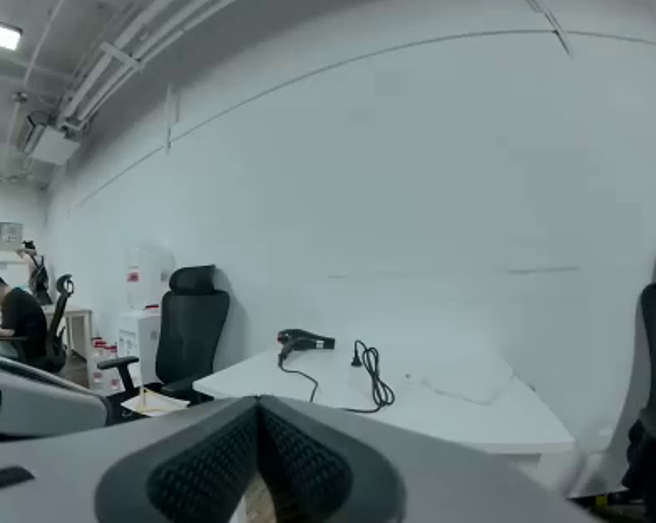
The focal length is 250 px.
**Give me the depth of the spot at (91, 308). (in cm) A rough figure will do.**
Roughly 197cm.

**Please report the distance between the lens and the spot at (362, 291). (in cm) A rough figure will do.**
108cm.

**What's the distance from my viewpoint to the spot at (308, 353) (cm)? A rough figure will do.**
Looks like 97cm.

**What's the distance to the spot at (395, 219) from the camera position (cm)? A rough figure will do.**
Looks like 106cm.

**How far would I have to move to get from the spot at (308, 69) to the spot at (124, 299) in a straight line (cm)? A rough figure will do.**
~222cm

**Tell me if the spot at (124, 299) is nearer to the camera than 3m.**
Yes.

